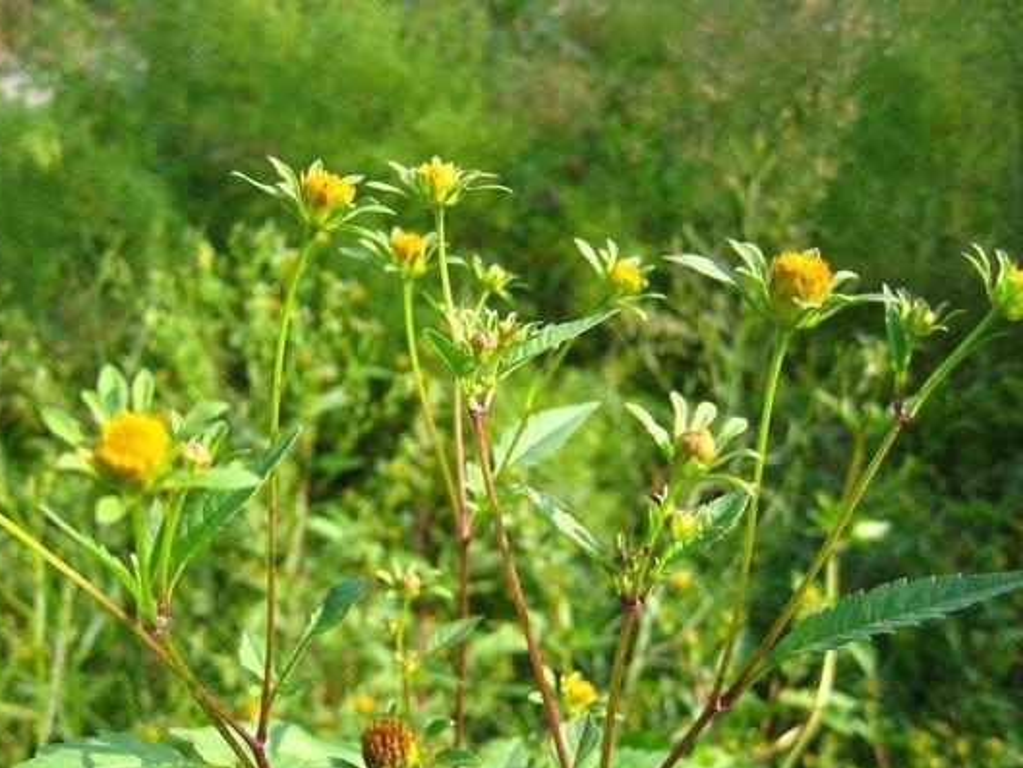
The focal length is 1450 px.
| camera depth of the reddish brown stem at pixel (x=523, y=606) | 268 millimetres |
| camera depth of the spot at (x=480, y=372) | 259 millimetres |
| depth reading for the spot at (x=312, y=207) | 266 millimetres |
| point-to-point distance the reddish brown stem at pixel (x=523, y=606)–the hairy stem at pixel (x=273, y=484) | 52 millimetres |
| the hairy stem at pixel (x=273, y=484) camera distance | 256 millimetres |
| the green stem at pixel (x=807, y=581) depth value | 243 millimetres |
